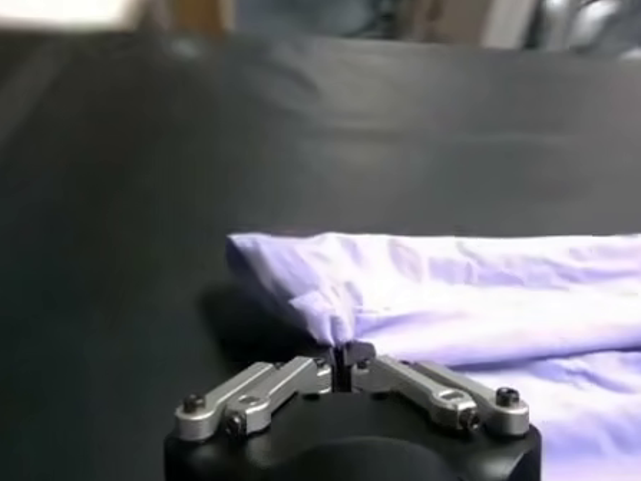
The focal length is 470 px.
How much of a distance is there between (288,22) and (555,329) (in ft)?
9.25

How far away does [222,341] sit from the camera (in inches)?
9.95

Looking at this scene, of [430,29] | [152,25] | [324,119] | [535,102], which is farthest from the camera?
[430,29]

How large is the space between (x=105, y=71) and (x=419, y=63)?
327mm

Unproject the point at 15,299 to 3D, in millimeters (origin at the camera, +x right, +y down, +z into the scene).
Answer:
(-170, 33, 259)

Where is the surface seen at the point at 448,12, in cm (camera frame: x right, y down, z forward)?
(40.4, -72.1, 147.9)

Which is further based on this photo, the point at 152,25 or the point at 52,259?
the point at 152,25

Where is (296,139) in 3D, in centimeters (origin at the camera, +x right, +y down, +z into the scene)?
(-2.1, -8.4, 39.5)

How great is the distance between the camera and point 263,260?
0.850 ft

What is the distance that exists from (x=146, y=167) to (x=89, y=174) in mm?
40

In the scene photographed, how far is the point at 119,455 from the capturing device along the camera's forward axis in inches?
8.15

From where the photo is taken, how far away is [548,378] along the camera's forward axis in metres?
0.26

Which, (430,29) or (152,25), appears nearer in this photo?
(152,25)

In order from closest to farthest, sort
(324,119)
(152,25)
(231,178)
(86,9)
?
(231,178) < (324,119) < (86,9) < (152,25)

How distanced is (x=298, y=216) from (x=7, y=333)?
18.3 centimetres

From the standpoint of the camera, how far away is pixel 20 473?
199mm

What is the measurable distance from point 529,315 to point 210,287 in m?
0.18

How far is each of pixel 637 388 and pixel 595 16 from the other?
2.99 metres

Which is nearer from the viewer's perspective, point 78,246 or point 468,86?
point 78,246

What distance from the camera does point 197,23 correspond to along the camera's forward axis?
1.03m

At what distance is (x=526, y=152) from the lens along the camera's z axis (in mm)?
411

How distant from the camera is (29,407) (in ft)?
0.72

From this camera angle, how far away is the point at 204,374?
0.782ft
